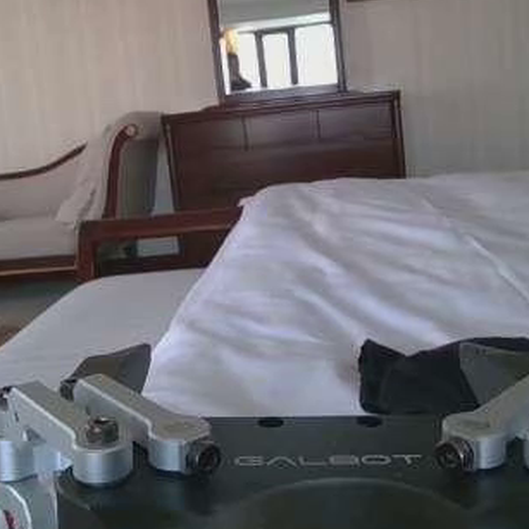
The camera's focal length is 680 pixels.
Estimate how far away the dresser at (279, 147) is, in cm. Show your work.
Real size ≈ 114.3 cm
Endpoints: (169, 163), (400, 130)
Apparent size = √((400 − 169)² + (163 − 130)²) = 233 px
Distance = focal length × real size ÷ apparent size = 680 × 114.3 ÷ 233 = 333.6 cm
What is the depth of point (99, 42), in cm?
380.0
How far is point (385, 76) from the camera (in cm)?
373.4
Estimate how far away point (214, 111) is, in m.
3.341
